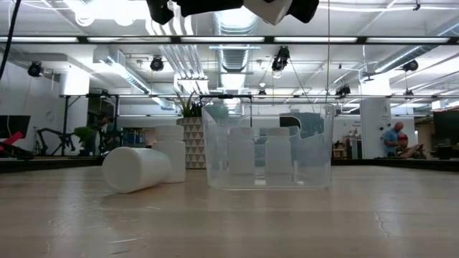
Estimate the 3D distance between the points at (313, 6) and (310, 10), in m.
0.007
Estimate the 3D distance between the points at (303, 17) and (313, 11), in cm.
2.8
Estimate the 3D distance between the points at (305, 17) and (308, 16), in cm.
2.0
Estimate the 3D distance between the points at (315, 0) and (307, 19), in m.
0.029
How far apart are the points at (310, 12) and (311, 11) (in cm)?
0.3
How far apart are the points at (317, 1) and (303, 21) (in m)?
0.037
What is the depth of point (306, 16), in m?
0.364
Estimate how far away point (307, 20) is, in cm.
37.0
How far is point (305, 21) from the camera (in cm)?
37.5
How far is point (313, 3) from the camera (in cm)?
34.7
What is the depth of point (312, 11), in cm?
35.0
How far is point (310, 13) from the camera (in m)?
0.353
